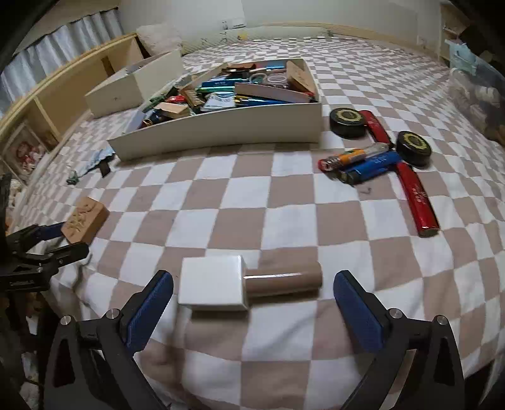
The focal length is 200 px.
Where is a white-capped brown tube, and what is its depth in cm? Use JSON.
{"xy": [299, 278], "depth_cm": 10.2}
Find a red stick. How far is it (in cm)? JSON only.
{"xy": [421, 201], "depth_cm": 12.0}
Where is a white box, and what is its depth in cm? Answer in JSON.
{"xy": [213, 282], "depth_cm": 10.3}
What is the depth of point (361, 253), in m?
0.116
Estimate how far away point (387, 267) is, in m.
0.105
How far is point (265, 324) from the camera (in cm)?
10.1
